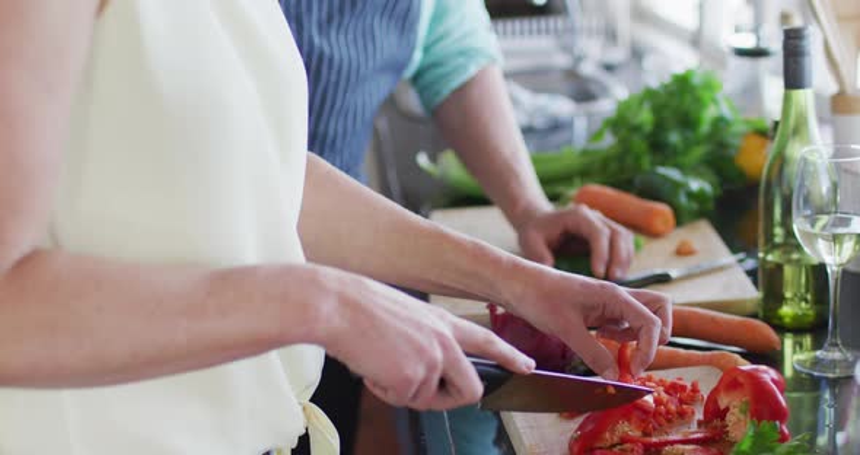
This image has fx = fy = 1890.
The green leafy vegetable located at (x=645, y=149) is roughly 0.17m across.
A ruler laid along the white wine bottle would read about 0.30m.
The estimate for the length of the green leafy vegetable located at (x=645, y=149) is 0.43m.
